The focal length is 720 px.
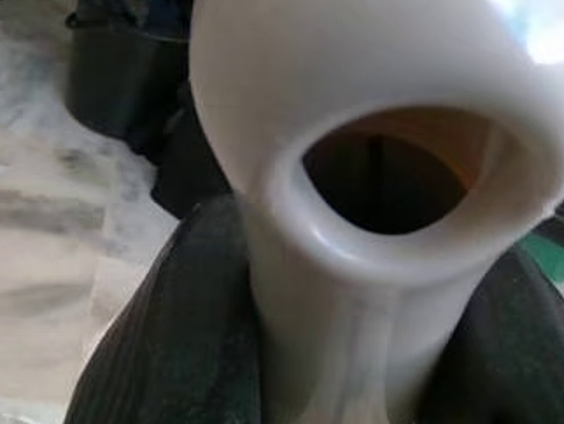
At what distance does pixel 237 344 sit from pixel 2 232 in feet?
3.71

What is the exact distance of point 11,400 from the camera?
3.050 feet

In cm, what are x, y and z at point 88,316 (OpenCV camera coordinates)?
(-28.9, 15.5, 106.2)

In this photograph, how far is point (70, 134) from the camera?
52.91 inches

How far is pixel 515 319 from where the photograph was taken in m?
0.07

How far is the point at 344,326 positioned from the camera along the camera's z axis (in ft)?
0.21

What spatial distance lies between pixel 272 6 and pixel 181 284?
0.03 meters

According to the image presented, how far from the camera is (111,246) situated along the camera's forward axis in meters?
1.18

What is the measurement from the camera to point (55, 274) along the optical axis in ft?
3.58

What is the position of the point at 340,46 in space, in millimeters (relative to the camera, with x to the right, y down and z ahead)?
(5, -13, 54)

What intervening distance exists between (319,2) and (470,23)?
12 millimetres

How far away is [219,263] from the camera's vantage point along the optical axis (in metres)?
0.07

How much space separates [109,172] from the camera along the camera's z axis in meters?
1.31

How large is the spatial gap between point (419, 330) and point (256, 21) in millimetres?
31

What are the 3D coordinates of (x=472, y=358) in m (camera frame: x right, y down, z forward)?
(0.018, 0.014, 0.070)

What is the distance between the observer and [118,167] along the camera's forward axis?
4.360ft
